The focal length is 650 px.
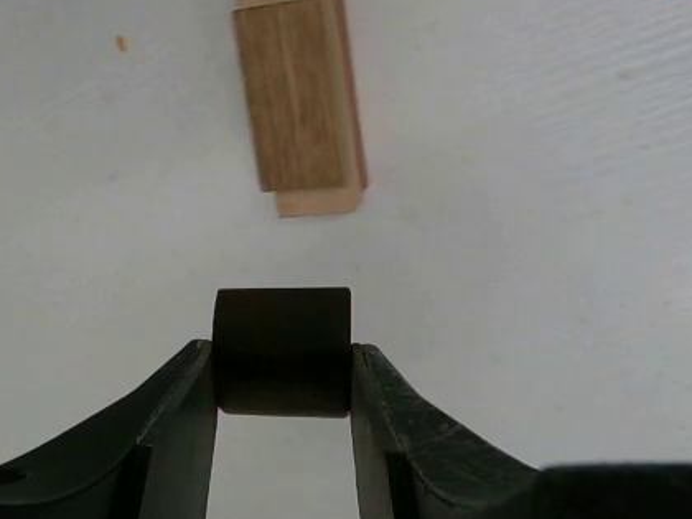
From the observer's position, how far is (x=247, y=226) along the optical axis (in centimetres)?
27.8

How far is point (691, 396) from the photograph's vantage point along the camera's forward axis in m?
0.260

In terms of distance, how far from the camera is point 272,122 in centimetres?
21.4

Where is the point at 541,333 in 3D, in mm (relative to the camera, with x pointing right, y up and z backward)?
(79, -30, -265)

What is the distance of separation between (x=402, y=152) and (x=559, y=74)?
0.201 ft

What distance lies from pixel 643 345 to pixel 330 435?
5.60 inches

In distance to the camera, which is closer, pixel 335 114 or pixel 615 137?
pixel 335 114

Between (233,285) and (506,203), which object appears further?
(233,285)

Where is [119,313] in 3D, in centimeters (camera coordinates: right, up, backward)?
(-11.1, -2.7, -30.9)

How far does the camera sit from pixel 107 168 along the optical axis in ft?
0.929

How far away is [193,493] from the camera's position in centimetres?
11.4

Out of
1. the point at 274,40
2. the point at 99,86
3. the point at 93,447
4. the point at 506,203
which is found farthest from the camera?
the point at 99,86

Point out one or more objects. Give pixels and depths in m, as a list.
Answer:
- tower (300, 78): 0.208 m
- dark brown block (282, 348): 0.138 m

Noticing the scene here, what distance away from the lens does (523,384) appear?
274 millimetres

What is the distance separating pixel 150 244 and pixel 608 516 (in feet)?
0.916

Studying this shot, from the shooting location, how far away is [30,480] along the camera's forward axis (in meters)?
0.068

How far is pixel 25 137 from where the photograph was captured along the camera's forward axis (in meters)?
0.287

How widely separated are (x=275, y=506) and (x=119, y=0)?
9.81 inches
